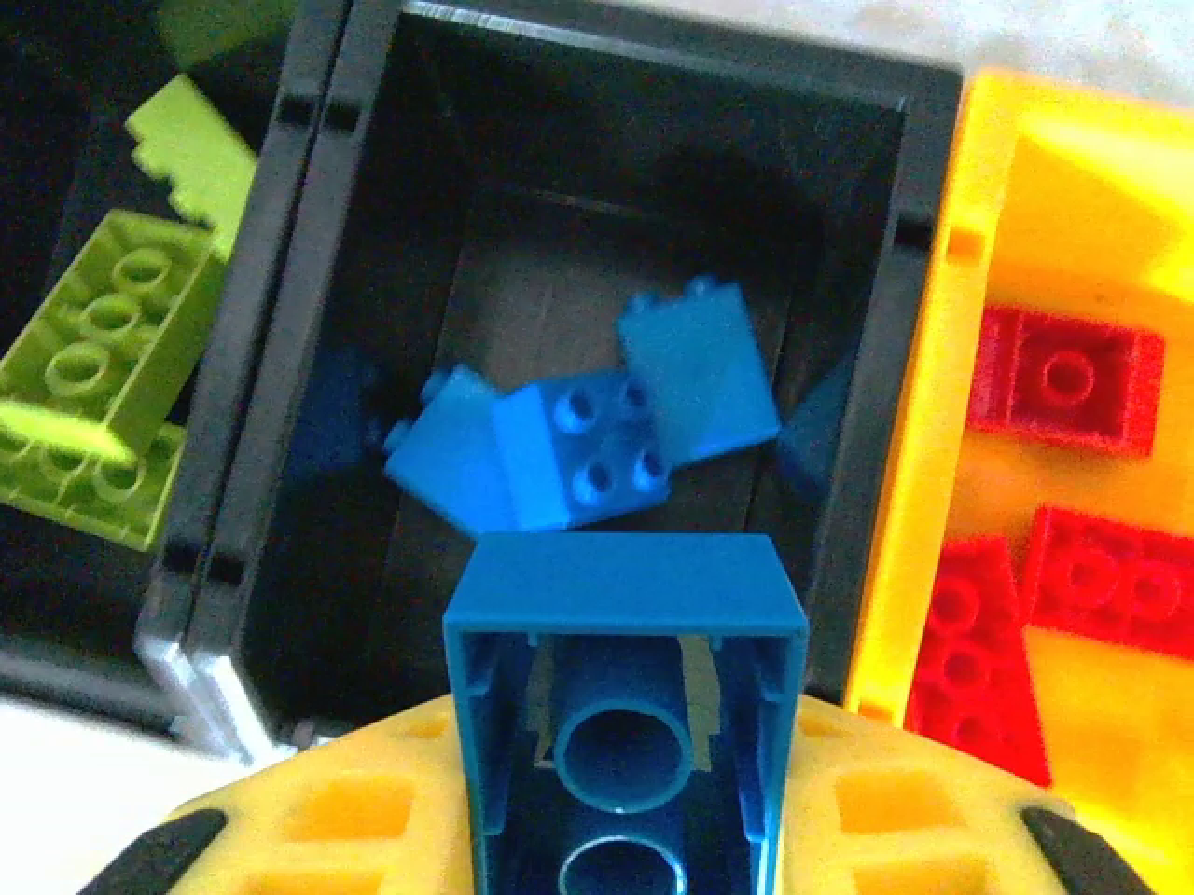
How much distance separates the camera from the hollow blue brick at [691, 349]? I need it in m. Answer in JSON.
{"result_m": 0.181}
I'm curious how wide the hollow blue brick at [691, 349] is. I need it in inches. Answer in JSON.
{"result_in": 1.2}
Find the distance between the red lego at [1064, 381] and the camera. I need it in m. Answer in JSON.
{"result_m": 0.191}
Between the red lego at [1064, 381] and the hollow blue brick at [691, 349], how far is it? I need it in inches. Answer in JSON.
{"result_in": 3.9}
